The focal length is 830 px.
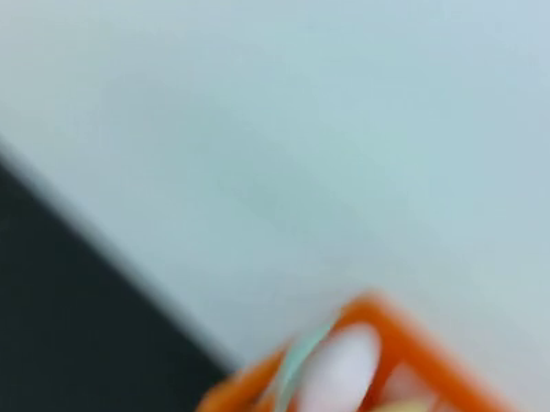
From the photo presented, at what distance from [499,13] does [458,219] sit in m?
0.109

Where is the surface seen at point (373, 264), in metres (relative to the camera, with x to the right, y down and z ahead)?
(0.057, 0.034, 0.477)

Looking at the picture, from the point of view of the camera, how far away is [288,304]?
0.535m

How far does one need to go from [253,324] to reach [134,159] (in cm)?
13.9

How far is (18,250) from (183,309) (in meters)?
0.115

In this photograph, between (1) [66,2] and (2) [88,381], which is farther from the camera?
(1) [66,2]

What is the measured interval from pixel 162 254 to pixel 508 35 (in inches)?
12.19

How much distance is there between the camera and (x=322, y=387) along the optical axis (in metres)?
0.399

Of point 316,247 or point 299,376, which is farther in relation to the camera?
point 316,247

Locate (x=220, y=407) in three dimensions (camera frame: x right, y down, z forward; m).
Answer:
(-0.026, 0.097, 0.403)

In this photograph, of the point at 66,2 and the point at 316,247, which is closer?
the point at 316,247

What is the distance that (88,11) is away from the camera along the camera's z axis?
21.73 inches

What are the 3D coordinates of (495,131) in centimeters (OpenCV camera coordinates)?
(10.6, -3.6, 39.8)

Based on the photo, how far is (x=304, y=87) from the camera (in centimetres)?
46.2

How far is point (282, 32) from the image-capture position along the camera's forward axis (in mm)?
458

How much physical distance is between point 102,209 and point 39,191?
45mm

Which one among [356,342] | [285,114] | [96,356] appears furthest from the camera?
[96,356]

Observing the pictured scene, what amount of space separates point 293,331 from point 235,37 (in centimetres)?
19.2

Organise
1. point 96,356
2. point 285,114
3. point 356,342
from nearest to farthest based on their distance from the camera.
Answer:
point 356,342
point 285,114
point 96,356

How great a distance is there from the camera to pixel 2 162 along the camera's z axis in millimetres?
619

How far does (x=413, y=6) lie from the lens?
15.81 inches

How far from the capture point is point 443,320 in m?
0.459

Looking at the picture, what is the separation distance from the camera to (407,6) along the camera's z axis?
1.323ft
